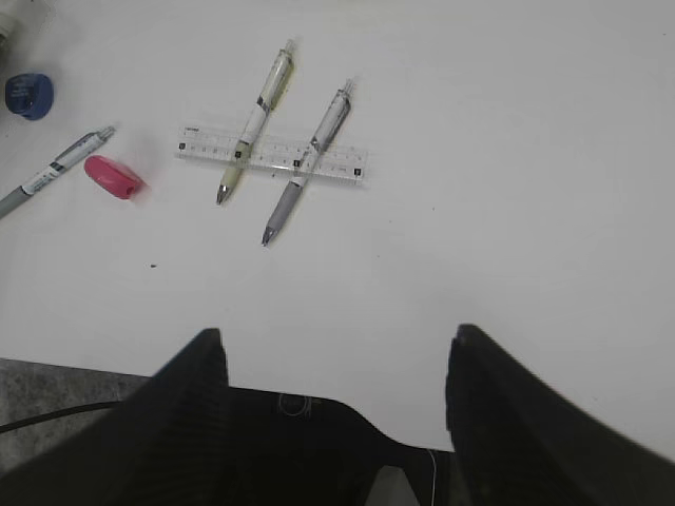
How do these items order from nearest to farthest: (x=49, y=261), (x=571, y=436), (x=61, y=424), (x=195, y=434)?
(x=571, y=436) < (x=195, y=434) < (x=49, y=261) < (x=61, y=424)

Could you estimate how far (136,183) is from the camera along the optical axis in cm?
43.2

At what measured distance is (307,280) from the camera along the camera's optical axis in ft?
1.324

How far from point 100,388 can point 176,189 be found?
3.313 ft

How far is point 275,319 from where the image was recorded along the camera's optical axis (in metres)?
0.404

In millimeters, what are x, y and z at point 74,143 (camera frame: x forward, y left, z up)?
(458, 233, 78)

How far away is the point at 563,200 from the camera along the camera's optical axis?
14.72 inches

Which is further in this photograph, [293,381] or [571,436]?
[293,381]

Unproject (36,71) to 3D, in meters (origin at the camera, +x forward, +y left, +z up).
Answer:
(0.487, 0.283, 0.151)

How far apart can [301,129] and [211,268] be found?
13.5cm

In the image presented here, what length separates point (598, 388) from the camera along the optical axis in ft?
1.153

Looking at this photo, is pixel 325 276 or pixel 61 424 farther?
pixel 61 424

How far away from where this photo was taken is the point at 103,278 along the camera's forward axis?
17.30 inches

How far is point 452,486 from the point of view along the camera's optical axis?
981mm

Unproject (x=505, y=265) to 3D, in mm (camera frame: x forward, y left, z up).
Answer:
(375, -120, -23)

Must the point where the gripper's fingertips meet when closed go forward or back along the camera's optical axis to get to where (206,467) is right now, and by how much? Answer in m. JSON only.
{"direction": "back", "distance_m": 0.020}

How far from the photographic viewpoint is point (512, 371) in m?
0.095

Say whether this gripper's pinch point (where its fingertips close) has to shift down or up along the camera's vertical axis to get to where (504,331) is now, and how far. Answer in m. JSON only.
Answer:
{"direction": "down", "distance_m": 0.045}

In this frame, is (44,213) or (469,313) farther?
(44,213)

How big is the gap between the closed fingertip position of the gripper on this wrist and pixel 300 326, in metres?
0.284

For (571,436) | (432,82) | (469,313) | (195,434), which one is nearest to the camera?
(571,436)

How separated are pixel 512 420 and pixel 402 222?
31.7cm

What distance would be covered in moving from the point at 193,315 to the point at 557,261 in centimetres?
28.0

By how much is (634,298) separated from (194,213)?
336 mm

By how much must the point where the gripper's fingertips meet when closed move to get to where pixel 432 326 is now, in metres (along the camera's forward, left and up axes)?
(0.258, -0.070, -0.043)

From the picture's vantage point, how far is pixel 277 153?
41.9 centimetres

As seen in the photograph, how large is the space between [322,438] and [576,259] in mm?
570
